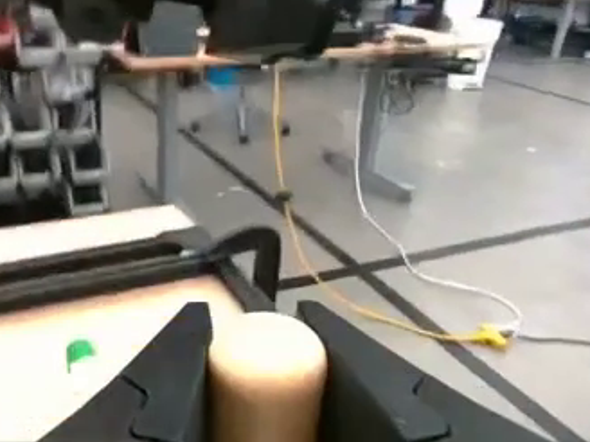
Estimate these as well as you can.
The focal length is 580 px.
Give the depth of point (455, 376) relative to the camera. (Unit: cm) 191.8 centimeters.
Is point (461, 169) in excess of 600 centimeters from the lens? No.
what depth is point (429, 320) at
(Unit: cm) 219.0 centimeters.
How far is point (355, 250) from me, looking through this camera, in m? 2.611 meters.
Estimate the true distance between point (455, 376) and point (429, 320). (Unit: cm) 30.1 centimeters.
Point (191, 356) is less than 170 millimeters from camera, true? Yes.
